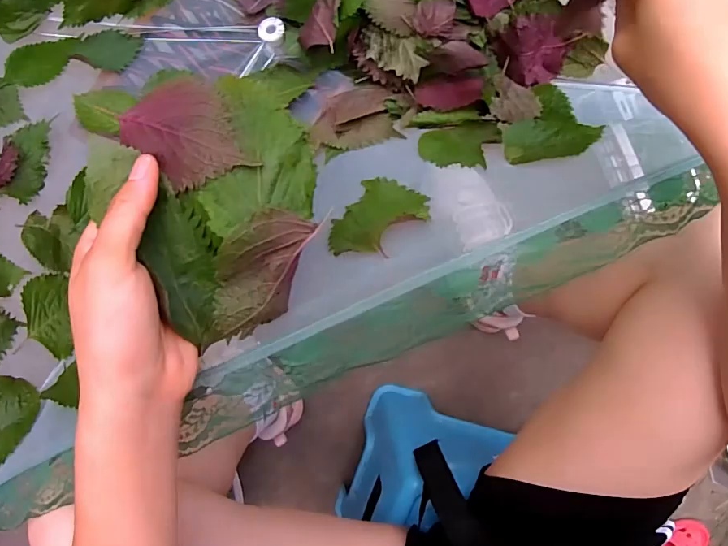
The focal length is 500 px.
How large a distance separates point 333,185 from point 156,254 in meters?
0.156

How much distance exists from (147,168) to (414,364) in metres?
0.628

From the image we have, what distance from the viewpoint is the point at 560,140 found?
12.06 inches

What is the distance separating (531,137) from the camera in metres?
0.315

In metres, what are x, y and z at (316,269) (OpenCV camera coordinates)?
(-0.028, -0.002, 0.293)

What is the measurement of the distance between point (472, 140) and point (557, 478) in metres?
0.290

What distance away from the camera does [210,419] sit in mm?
268

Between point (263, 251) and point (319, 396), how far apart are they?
1.889 feet

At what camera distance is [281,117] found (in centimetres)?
22.7

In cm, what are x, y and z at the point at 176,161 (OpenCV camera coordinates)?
(-9.1, -5.4, 22.4)

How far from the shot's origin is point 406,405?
2.384 ft

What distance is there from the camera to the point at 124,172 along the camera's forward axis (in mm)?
220

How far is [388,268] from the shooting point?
0.887 ft

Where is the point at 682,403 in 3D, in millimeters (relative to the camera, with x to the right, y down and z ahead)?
(224, 91, 292)

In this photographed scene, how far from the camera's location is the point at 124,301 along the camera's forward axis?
190mm

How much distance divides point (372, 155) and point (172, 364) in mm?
222

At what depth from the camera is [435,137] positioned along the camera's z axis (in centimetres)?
35.9
